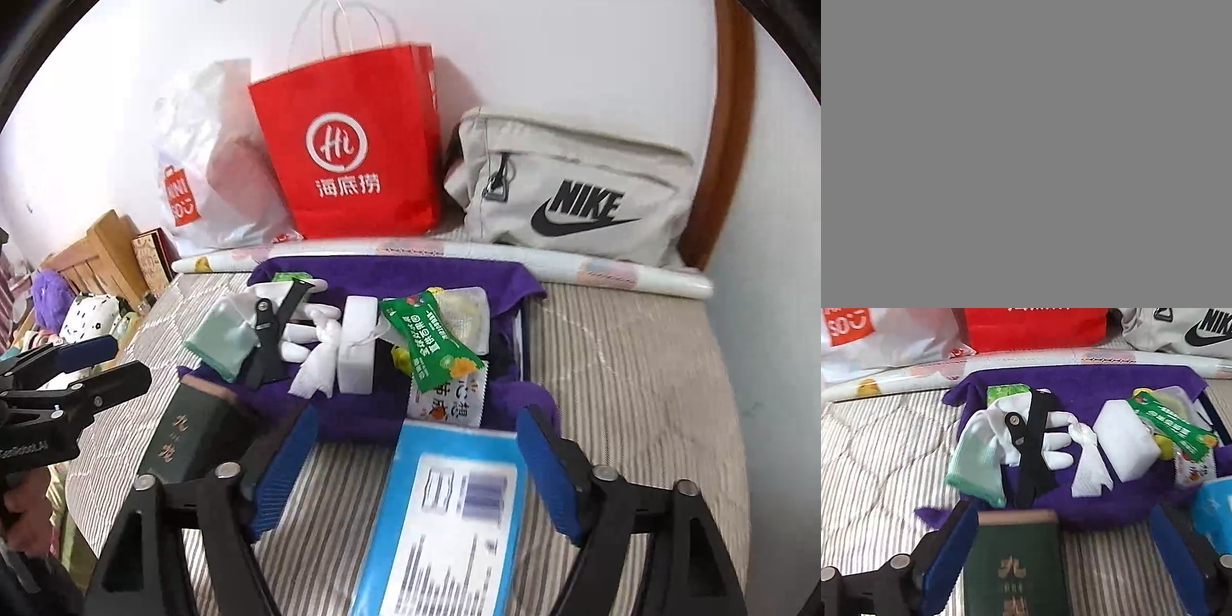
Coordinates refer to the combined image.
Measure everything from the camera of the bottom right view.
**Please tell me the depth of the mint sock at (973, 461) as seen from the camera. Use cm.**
25.7

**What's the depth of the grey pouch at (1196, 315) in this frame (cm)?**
40.0

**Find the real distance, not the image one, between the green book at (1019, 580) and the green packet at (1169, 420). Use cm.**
24.7

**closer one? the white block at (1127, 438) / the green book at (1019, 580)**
green book

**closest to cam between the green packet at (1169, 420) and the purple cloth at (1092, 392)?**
green packet

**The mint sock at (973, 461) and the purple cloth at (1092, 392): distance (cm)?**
19.9

